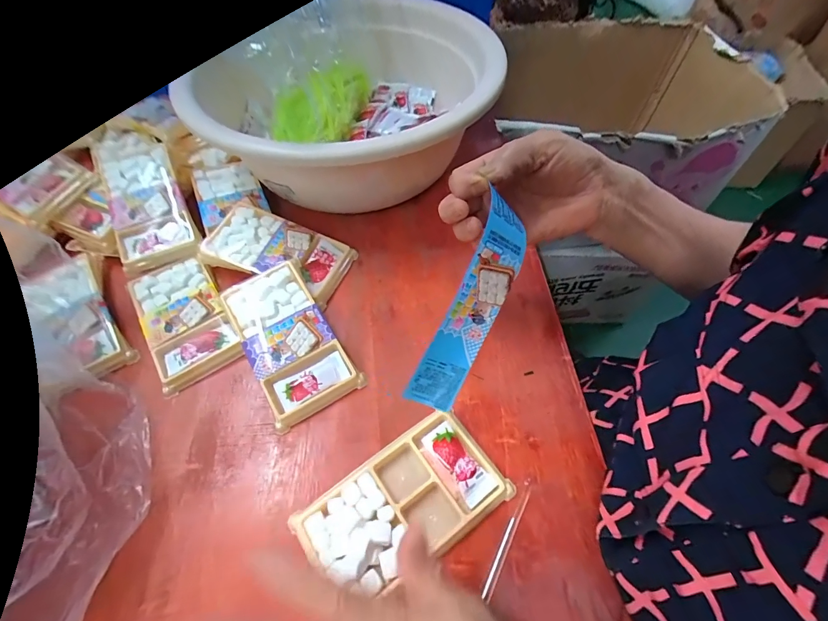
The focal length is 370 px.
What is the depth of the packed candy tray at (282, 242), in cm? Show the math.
Opposite edges: (213, 230), (342, 280)
True size ≈ 13.9 cm
Size in pixels = √((342 - 213)² + (280 - 230)²) = 138 px
Depth = focal length · true size / size in pixels = 370 · 13.9 / 138 = 37.3 cm
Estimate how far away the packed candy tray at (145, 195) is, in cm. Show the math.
Opposite edges: (116, 130), (165, 264)
True size ≈ 15.1 cm
Size in pixels = √((165 - 116)² + (264 - 130)²) = 143 px
Depth = focal length · true size / size in pixels = 370 · 15.1 / 143 = 39.1 cm
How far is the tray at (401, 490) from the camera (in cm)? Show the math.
Opposite edges: (314, 566), (479, 445)
True size ≈ 14.0 cm
Size in pixels = √((479 - 314)² + (566 - 445)²) = 205 px
Depth = focal length · true size / size in pixels = 370 · 14.0 / 205 = 25.3 cm
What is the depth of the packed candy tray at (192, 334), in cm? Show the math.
Opposite edges: (163, 266), (205, 377)
True size ≈ 10.9 cm
Size in pixels = √((205 - 163)² + (377 - 266)²) = 119 px
Depth = focal length · true size / size in pixels = 370 · 10.9 / 119 = 33.9 cm
